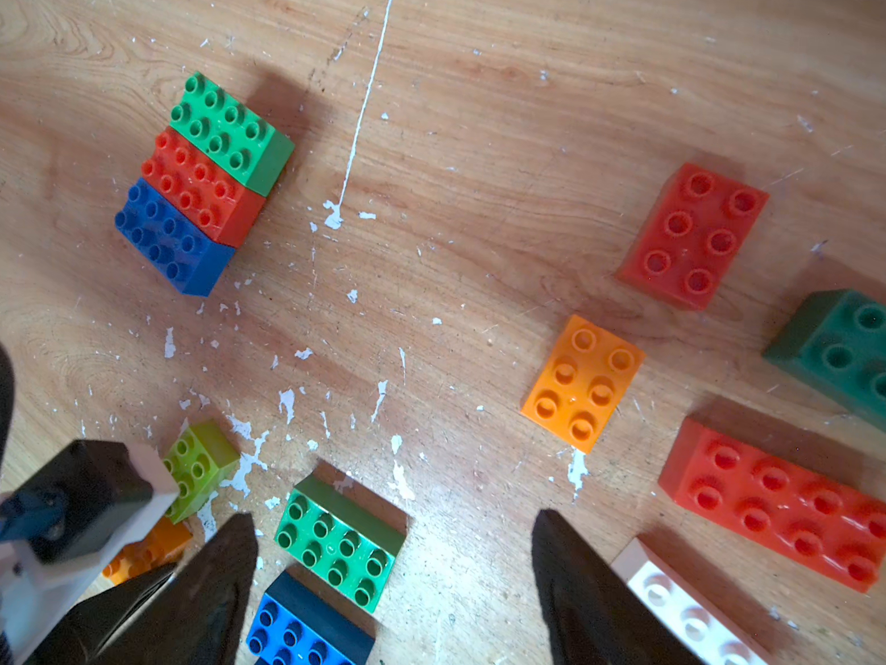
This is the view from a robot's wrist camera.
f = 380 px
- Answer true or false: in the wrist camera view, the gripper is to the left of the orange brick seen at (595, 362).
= true
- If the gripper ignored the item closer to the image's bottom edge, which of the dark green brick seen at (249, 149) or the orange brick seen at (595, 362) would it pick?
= the dark green brick
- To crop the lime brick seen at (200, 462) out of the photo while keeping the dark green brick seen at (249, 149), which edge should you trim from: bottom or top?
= bottom
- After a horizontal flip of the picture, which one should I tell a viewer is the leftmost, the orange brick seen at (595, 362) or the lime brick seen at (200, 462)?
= the orange brick
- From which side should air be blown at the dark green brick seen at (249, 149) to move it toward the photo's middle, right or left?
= left
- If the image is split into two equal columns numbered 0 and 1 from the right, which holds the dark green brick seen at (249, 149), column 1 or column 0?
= column 1
